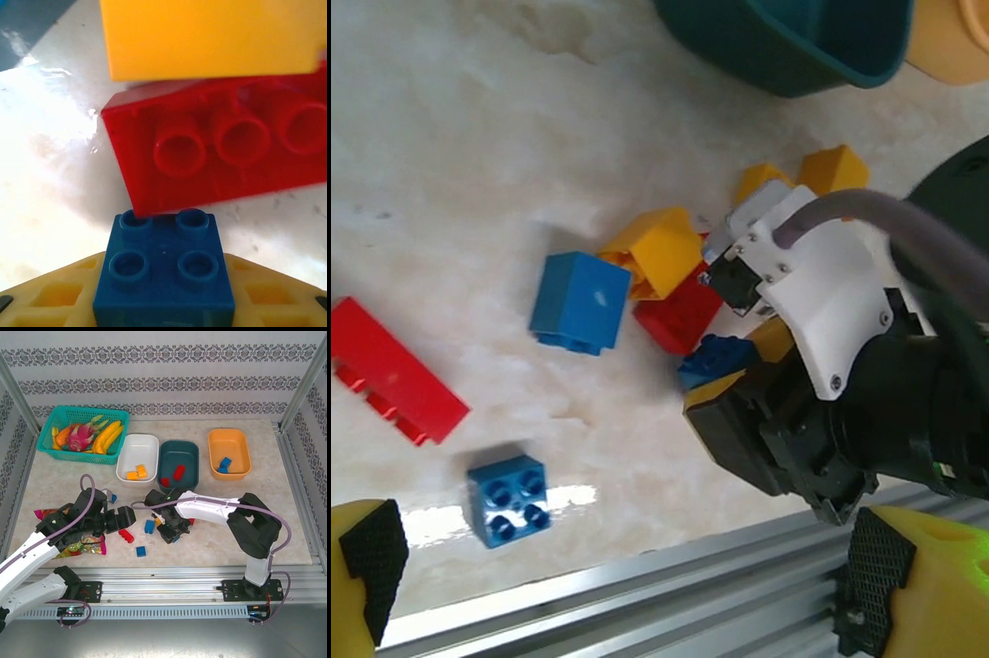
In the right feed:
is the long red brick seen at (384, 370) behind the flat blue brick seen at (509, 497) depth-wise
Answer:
Nope
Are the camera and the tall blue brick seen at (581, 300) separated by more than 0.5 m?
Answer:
Nope
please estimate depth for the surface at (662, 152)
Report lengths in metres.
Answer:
Its depth is about 0.305 m.
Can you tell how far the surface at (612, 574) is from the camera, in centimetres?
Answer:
Roughly 29.7 cm from the viewpoint.
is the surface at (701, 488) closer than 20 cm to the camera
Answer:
Nope
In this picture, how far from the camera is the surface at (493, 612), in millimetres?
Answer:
Maybe 257 mm.
